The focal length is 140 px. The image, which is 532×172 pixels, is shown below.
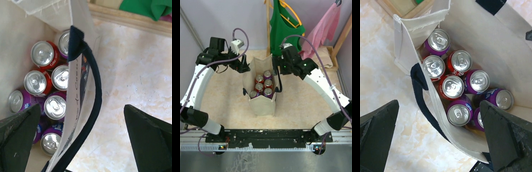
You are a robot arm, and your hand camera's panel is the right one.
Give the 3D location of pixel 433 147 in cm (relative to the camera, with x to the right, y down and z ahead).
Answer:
(-3.9, 19.1, 43.0)

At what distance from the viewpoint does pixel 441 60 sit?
0.329 metres

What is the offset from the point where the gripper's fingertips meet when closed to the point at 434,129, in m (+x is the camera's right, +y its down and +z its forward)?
(-0.028, 0.116, 0.283)

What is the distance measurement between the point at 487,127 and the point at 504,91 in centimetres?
26.2

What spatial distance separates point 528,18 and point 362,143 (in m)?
0.661

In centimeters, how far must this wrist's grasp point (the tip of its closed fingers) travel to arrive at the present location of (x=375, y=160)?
7.6

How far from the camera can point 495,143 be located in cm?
11.0

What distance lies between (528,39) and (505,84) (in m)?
0.188

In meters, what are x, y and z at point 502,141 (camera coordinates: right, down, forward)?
(0.039, 0.038, 0.098)

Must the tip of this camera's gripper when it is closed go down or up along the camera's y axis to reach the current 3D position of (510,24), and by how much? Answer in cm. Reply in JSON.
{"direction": "up", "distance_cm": 12.3}

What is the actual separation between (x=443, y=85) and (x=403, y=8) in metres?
0.280

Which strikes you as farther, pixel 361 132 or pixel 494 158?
pixel 494 158

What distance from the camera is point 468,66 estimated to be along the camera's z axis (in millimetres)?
346

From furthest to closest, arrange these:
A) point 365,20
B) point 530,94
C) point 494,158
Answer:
point 365,20
point 530,94
point 494,158

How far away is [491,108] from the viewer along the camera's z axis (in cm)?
11.9

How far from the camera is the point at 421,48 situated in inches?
14.07

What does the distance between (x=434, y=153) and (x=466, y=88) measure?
23.3 cm

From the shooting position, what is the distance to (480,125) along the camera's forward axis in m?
0.343

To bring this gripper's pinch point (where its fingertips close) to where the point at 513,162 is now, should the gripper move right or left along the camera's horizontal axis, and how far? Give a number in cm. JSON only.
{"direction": "right", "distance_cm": 4.7}

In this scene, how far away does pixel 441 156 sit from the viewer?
17.14 inches

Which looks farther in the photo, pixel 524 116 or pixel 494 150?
pixel 524 116

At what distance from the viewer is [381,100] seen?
395mm

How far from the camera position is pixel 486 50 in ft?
1.080

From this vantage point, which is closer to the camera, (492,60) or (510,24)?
(510,24)

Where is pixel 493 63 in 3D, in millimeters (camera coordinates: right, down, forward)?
(115, -54, 350)

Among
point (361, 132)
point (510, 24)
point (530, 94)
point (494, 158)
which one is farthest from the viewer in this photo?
point (530, 94)

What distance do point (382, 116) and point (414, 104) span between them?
0.318 metres
